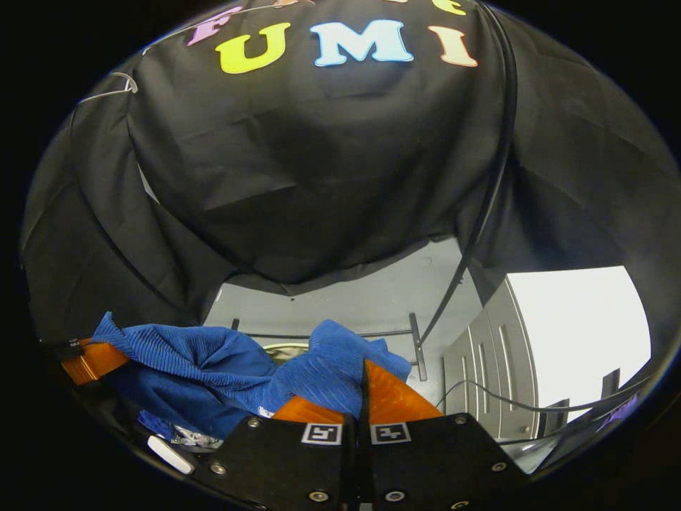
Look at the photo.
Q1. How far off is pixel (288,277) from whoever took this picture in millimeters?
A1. 1035

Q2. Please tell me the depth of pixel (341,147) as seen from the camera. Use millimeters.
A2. 608

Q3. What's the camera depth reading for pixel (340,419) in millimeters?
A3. 74

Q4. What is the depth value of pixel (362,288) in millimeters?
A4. 1082

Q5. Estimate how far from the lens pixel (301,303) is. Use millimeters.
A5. 1058

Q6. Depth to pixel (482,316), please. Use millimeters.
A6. 439

